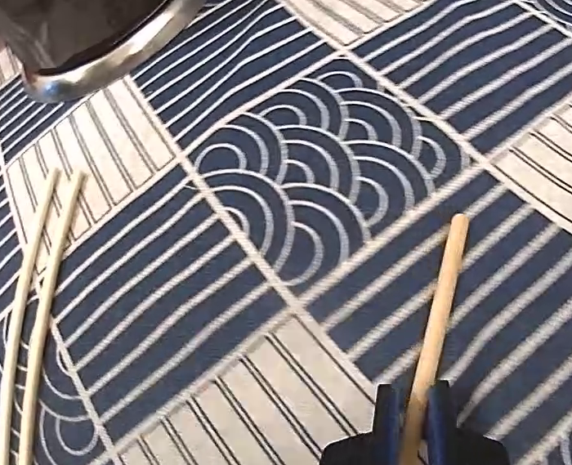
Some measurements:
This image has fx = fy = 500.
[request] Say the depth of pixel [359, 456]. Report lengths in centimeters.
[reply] 8.9 centimeters
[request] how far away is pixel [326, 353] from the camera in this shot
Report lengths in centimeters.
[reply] 13.4 centimeters
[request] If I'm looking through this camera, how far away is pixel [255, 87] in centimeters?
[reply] 18.8 centimeters
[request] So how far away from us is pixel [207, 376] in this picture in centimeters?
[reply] 14.1 centimeters
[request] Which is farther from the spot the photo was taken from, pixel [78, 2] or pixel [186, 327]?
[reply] pixel [78, 2]
